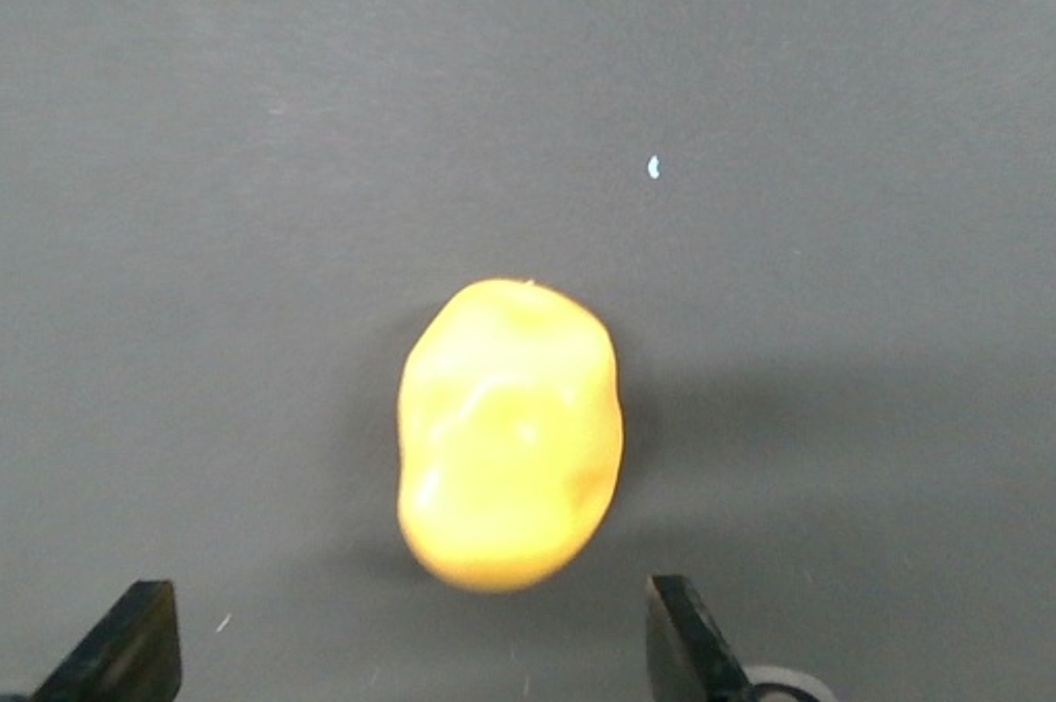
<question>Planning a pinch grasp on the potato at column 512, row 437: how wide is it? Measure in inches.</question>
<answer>Around 2.6 inches</answer>
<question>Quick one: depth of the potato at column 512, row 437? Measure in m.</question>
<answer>Around 0.225 meters</answer>
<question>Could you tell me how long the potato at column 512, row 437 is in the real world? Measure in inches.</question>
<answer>Around 3.7 inches</answer>
